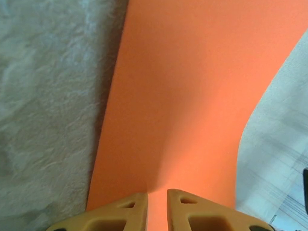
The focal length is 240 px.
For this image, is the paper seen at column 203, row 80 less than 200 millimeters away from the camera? yes
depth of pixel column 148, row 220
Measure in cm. Somewhere near 9.8 centimeters.
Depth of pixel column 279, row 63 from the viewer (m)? Pixel column 279, row 63 sits about 0.117 meters away.
